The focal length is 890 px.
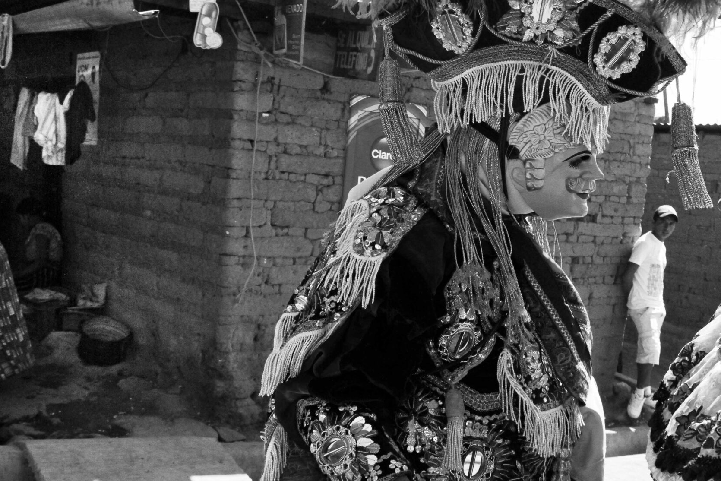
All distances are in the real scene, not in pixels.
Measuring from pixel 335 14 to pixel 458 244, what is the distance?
4.27 metres

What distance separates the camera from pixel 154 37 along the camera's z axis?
6691mm

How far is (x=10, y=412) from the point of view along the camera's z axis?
240 inches

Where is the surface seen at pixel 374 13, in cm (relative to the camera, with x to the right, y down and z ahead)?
(3, -52, 206)

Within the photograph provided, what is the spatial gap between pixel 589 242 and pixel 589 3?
6.00 meters

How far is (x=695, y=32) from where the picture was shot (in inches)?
81.8

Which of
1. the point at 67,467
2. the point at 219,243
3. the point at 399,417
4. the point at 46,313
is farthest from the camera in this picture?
the point at 46,313

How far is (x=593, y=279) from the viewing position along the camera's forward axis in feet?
25.6

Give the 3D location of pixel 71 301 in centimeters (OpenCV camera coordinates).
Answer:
(-241, 51, 760)

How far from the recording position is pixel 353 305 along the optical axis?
1779 mm

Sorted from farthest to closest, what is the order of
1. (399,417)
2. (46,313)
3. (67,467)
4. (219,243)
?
(46,313) → (219,243) → (67,467) → (399,417)

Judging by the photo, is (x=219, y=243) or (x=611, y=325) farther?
(x=611, y=325)

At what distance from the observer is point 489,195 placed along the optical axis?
6.55 feet

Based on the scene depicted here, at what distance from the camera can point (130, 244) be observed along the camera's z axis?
23.6 ft

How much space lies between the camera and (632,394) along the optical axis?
7.97 m

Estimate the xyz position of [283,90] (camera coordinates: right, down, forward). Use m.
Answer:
(-0.51, -1.00, 6.07)

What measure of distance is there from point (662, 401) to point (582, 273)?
5943mm

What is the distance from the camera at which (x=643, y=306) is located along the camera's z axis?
7.79m

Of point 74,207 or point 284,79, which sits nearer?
point 284,79

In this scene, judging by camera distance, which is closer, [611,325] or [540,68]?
[540,68]

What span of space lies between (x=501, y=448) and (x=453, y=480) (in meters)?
0.14

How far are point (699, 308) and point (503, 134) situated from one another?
9.35m

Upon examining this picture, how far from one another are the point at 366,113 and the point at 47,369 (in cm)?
307
